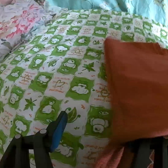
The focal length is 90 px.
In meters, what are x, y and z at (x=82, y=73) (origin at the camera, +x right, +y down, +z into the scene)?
(-0.003, -0.019, 0.173)

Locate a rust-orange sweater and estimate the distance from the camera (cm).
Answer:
(154, 89), 10.9 cm

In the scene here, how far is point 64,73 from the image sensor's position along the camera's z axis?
0.175 meters

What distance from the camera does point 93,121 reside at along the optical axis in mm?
121

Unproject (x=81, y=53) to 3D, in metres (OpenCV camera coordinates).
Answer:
(-0.007, -0.070, 0.206)

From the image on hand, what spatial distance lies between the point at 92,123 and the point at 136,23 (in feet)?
1.121

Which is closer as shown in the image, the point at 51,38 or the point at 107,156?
the point at 107,156

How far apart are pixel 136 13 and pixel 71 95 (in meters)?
0.395

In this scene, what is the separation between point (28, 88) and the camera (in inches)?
6.20

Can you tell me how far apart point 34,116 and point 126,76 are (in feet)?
0.508

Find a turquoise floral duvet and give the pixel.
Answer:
[139,2]

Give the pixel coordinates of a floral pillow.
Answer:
(1, 36)

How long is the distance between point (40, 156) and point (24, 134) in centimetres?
9.0

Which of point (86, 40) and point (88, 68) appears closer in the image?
point (88, 68)

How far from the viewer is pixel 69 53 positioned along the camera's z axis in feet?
0.680

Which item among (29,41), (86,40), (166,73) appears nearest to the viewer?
(166,73)

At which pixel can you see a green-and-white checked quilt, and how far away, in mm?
[62, 71], 178 mm

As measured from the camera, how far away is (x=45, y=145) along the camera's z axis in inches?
2.43

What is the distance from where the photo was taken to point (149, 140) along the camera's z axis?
55 mm

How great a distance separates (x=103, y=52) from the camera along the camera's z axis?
0.207 metres

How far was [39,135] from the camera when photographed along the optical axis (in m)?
0.069
